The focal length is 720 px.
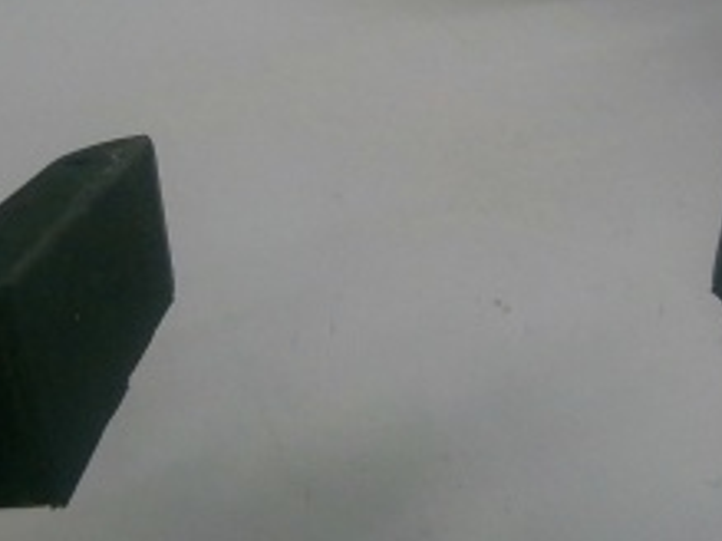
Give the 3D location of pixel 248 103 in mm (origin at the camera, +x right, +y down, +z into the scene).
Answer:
(-35, -53, 225)

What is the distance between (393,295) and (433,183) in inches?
1.71

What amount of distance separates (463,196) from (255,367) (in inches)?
3.12

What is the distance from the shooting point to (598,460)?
0.155 meters

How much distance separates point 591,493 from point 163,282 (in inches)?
3.93

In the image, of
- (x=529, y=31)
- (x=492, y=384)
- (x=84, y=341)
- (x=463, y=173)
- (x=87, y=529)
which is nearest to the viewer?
(x=84, y=341)

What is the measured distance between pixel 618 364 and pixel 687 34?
171 mm

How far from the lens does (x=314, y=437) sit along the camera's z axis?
6.08 inches

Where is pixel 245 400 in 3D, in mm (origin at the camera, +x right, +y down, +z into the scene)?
(-25, 28, 159)

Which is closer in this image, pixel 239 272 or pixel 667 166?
pixel 239 272

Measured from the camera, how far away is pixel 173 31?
24.8cm

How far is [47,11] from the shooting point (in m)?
0.250

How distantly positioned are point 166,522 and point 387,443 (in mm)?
46

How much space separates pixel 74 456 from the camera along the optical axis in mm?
80

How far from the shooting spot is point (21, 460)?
2.94 inches

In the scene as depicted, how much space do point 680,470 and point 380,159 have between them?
0.115m

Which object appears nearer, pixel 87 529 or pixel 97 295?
pixel 97 295

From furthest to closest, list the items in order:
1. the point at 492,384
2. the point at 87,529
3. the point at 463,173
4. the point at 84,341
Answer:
the point at 463,173 > the point at 492,384 > the point at 87,529 > the point at 84,341

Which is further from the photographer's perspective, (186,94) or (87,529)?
(186,94)

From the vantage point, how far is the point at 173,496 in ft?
0.476

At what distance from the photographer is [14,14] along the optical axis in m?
0.248

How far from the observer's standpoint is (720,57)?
0.263 m

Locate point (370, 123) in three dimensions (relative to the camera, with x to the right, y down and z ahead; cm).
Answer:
(0.3, -4.6, 22.3)
